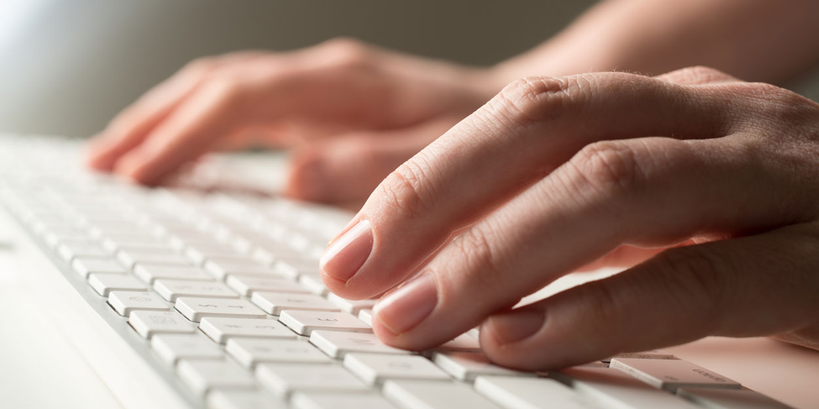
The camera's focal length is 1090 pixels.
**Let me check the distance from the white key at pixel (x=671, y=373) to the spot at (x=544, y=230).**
2.8 centimetres

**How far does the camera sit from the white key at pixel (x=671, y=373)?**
15.9 centimetres

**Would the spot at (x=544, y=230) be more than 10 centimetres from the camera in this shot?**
yes

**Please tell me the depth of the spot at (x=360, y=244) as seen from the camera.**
17.1 centimetres

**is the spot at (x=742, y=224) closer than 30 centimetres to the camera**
yes

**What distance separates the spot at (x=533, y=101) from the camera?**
16.9 centimetres

